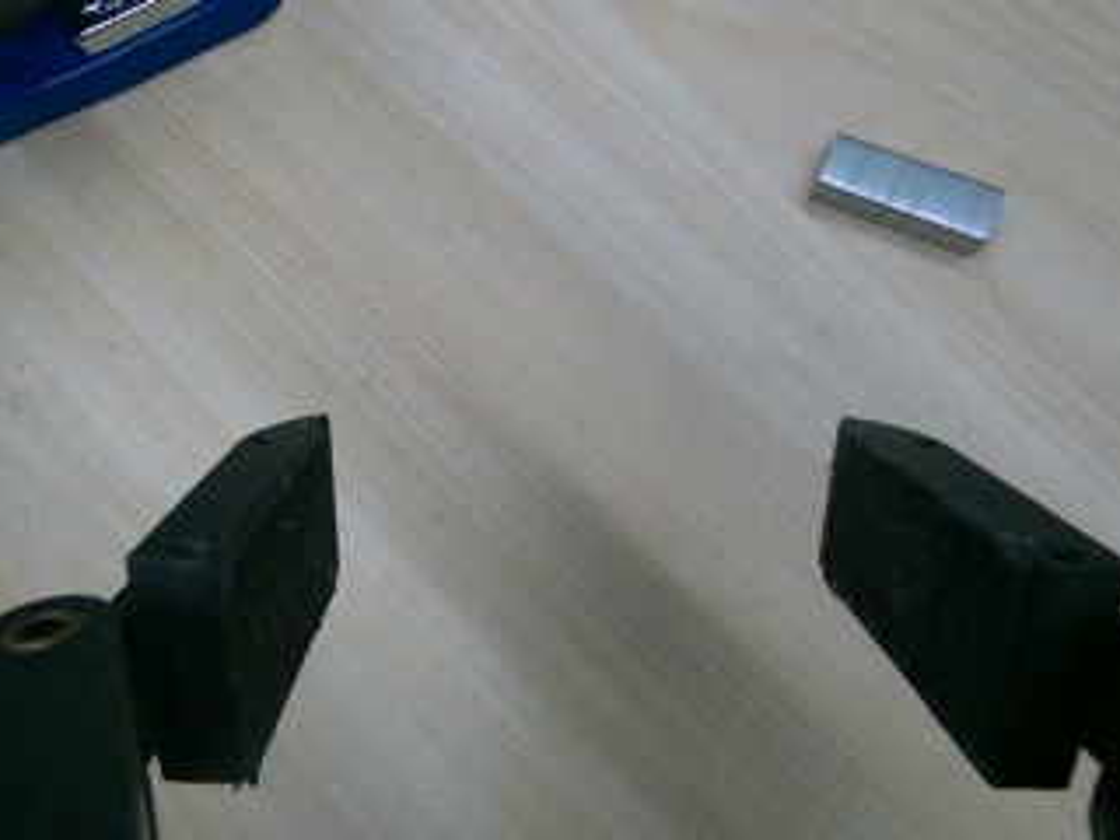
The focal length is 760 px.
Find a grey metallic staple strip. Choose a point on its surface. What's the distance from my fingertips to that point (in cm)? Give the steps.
Where the fingertips would meet: at (573, 463), depth ≈ 11.2 cm
Grey metallic staple strip: at (894, 190), depth ≈ 15.6 cm
Forward = object depth - fingertip depth = 15.6 - 11.2 = 4.4 cm
Right of the fingertips ≈ 7.0 cm
Down from the fingertips ≈ -5.4 cm
Straight-line distance = √(forward² + right² + down²) = √(4.4² + 7.0² + (-5.4)²) = 9.9 cm
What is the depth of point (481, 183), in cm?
17.1
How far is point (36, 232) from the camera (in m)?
0.178
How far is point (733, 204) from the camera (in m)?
0.166
